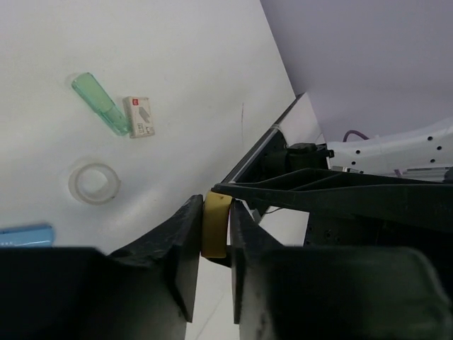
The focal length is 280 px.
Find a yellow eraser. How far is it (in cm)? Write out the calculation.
Location: (214, 224)
Endpoints: (212, 257), (218, 194)
Apparent size = sqrt((218 - 212)^2 + (257 - 194)^2) = 63 px
Physical size: about 3.0 cm
Distance = focal length * physical size / apparent size = 280 * 3.0 / 63 = 13.3 cm
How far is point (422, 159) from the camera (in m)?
0.424
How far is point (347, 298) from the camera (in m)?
0.030
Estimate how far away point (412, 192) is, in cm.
12.0
